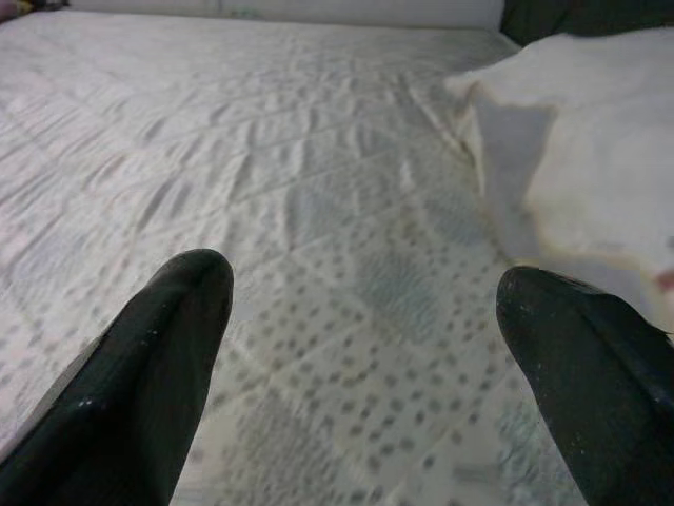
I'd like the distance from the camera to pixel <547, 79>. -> 425 mm.
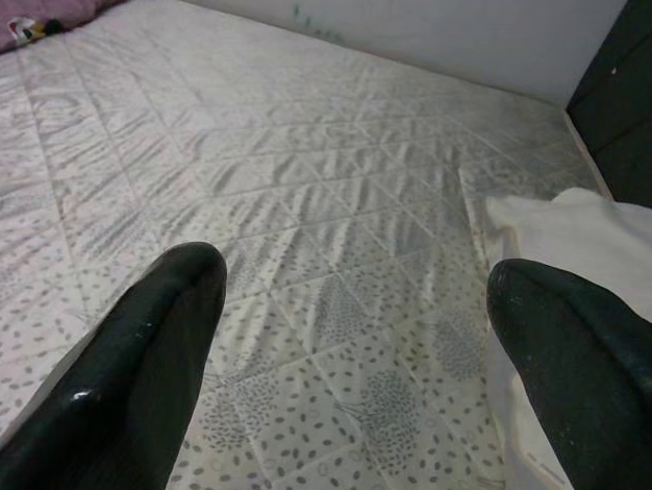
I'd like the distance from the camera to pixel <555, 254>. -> 478 mm.
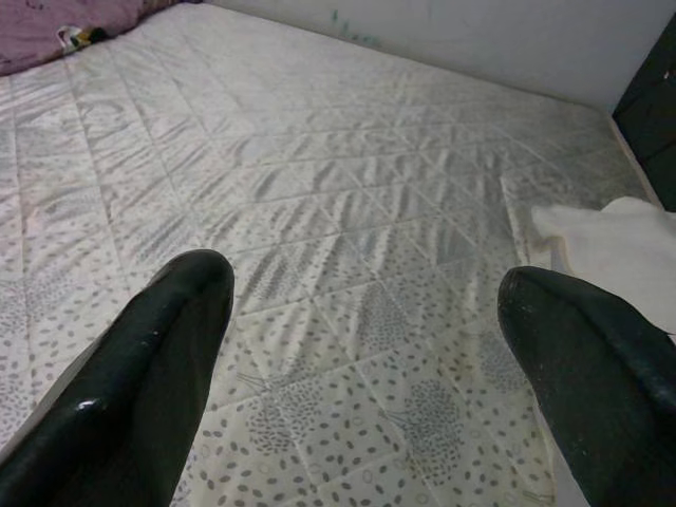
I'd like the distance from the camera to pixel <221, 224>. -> 586 mm.
